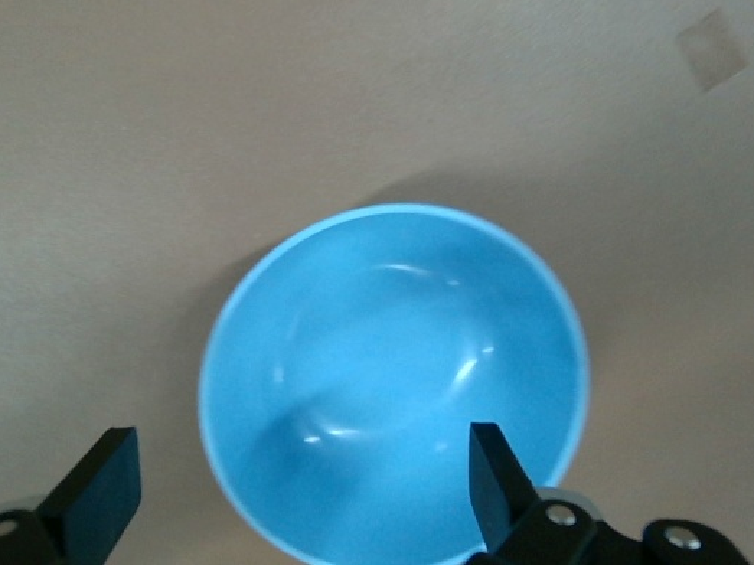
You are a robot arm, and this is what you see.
To center on the blue bowl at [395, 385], the arm must translate right.
The remaining forward travel before the fingers are even with the blue bowl is 6.7 cm.
